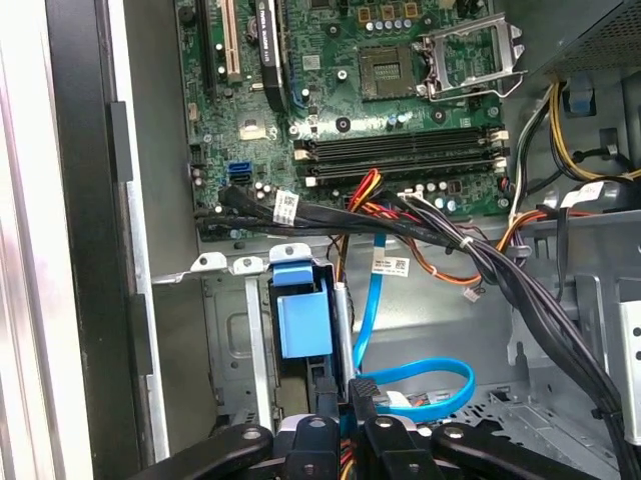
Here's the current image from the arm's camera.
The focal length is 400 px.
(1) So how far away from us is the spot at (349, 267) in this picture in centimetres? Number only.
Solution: 32.1
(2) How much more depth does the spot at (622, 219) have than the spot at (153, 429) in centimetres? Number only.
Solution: 4.0
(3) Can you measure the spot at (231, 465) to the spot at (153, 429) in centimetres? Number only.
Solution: 8.1
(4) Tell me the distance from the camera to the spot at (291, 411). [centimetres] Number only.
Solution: 17.2
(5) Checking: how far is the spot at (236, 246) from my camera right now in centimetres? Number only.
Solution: 31.7
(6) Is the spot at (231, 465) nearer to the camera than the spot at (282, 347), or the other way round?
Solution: spot at (231, 465)
